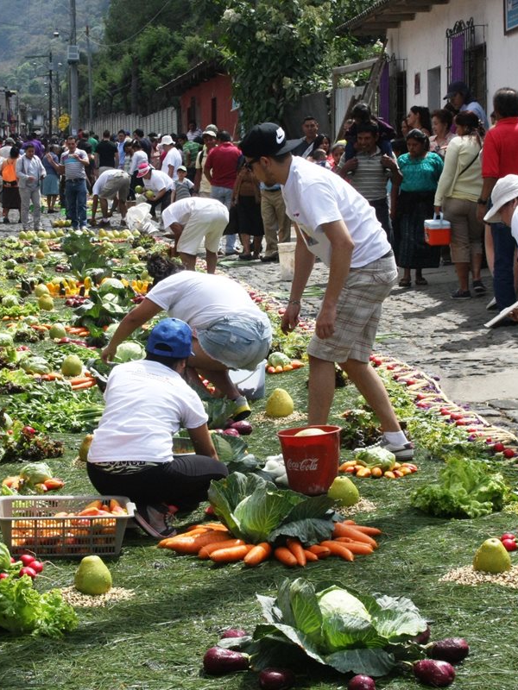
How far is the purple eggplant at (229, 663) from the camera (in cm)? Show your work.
Edge pixels: (202, 661), (249, 661)
Real size ≈ 16.1 cm
Size in the image = 249 − 202 = 47 px
Focal length ≈ 1190 px
Distance from the camera = focal length × real size / size in the image = 1190 × 16.1 / 47 = 407.6 cm
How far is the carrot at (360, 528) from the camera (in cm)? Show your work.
Edge pixels: (342, 521), (381, 533)
Real size ≈ 19.1 cm
Size in the image = √((381 − 342)² + (533 − 521)²) = 41 px
Distance from the camera = focal length × real size / size in the image = 1190 × 19.1 / 41 = 554.4 cm
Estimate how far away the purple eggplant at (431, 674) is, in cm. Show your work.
Edge pixels: (412, 669), (455, 677)
Real size ≈ 14.4 cm
Size in the image = √((455 − 412)² + (677 − 669)²) = 44 px
Distance from the camera = focal length × real size / size in the image = 1190 × 14.4 / 44 = 389.5 cm
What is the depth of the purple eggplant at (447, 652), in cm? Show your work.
Edge pixels: (425, 650), (469, 650)
Real size ≈ 15.2 cm
Size in the image = 469 − 425 = 44 px
Distance from the camera = focal length × real size / size in the image = 1190 × 15.2 / 44 = 411.1 cm
